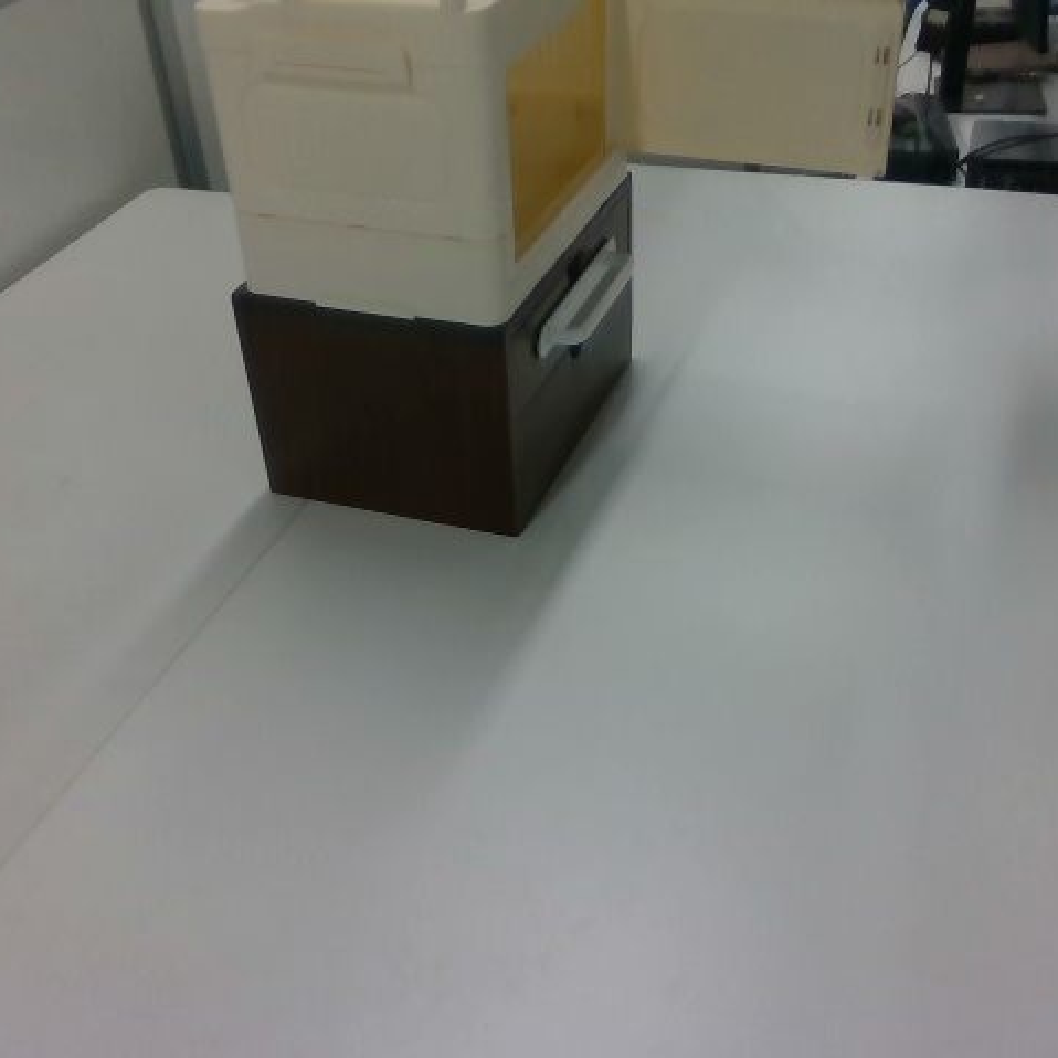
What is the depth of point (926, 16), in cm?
113.2
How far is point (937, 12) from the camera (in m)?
1.120
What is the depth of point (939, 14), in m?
1.121
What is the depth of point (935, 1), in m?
1.101
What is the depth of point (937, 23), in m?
1.125
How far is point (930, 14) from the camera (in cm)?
112.3
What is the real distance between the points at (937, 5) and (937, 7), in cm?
0.8
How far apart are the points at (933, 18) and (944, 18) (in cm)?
0.9
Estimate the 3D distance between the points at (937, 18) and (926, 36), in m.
0.016
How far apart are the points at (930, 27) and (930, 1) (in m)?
0.028
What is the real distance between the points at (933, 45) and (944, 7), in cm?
3.3
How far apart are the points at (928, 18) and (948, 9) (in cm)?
1.7
